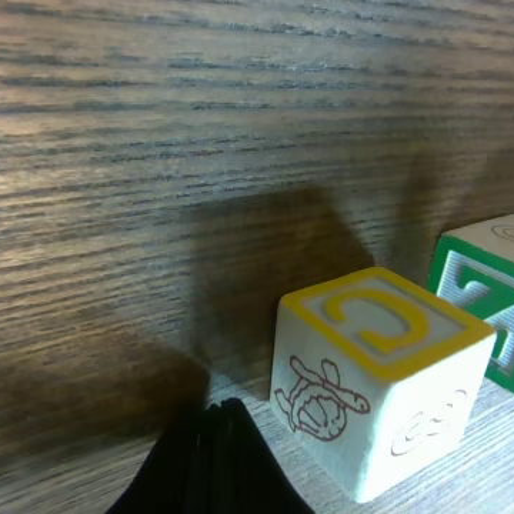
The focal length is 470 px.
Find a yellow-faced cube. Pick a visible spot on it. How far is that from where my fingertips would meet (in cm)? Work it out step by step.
Where the fingertips would meet: pixel (210, 422), depth ≈ 9.5 cm
Yellow-faced cube: pixel (381, 351), depth ≈ 8.0 cm
Forward = object depth − fingertip depth = 8.0 − 9.5 = -1.5 cm
Right of the fingertips ≈ 3.0 cm
Down from the fingertips ≈ -1.8 cm
Straight-line distance = √(forward² + right² + down²) = √((-1.5)² + 3.0² + (-1.8)²) = 3.8 cm
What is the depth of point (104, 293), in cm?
7.6
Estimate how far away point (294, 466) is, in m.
0.127
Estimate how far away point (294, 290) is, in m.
0.099
